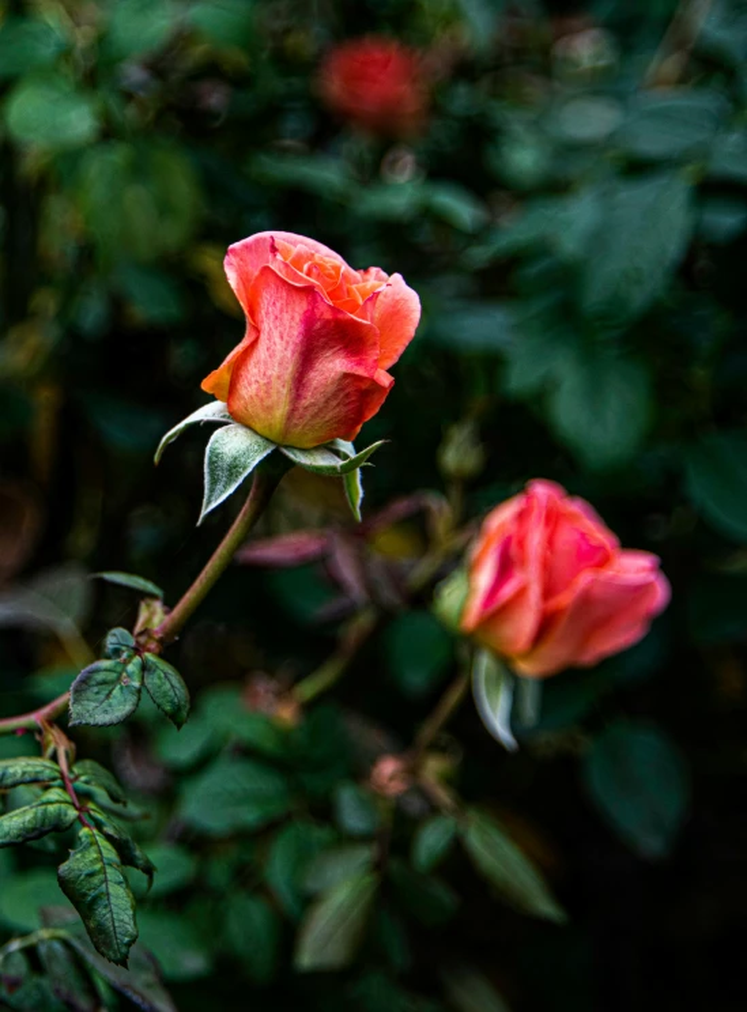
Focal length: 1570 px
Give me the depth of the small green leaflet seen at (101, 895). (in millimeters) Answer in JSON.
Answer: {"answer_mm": 332}
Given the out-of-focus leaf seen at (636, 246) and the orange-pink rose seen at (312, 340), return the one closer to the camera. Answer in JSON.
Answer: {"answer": "orange-pink rose"}
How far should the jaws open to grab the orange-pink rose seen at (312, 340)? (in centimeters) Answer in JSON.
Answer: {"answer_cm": 4.6}
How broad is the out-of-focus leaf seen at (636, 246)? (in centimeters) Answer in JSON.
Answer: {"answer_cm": 3.2}
